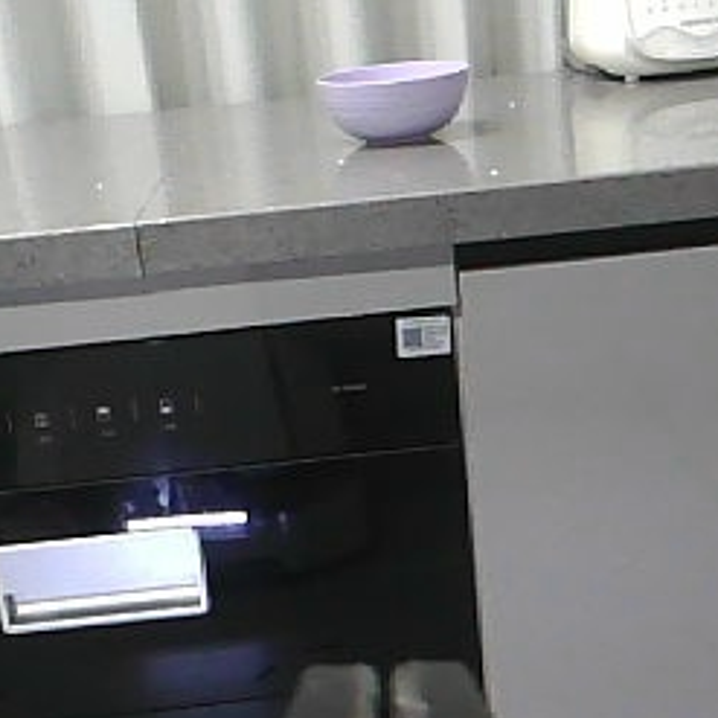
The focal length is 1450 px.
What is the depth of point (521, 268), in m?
1.073
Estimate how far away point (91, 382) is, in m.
1.097
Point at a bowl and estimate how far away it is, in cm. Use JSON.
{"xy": [393, 106], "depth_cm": 121.4}
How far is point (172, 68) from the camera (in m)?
1.663
